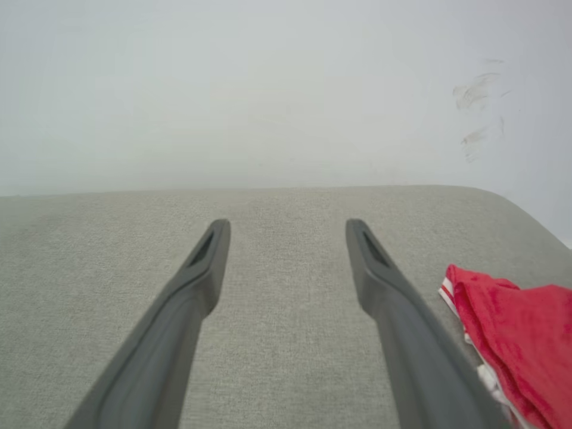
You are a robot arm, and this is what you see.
d(the spot at (130, 117), the garment at (560, 345)) = 73.9 centimeters
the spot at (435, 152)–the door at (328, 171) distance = Can't see any door
